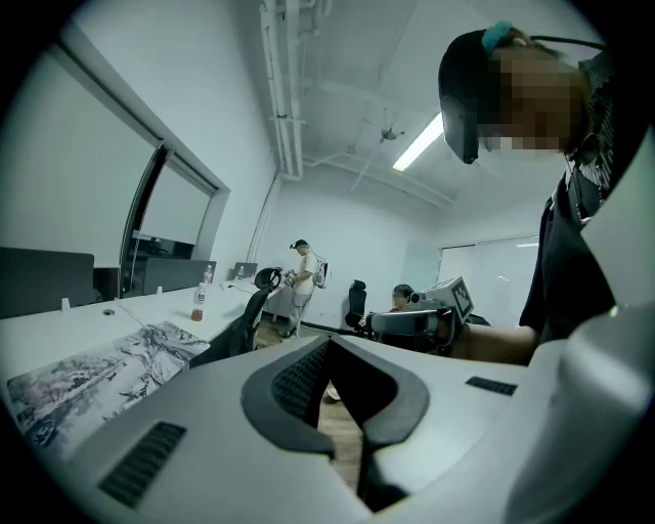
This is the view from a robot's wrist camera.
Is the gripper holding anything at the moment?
No, it looks empty.
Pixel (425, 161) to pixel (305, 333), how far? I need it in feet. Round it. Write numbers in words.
twelve feet
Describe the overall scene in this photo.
This is a fisheye view of a bright office-like room with white walls, white desks, dark chairs and exposed pipes near the ceiling. A person in a dark cap is close to the camera on the right, and other people are further back in the room. A patterned grey and white mat lies on the desk to the left.
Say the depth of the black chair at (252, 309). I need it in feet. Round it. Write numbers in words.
three feet
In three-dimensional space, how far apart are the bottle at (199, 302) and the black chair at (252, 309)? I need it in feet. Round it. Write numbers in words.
one foot
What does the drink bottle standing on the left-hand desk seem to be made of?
It seems to be made of clear plastic.
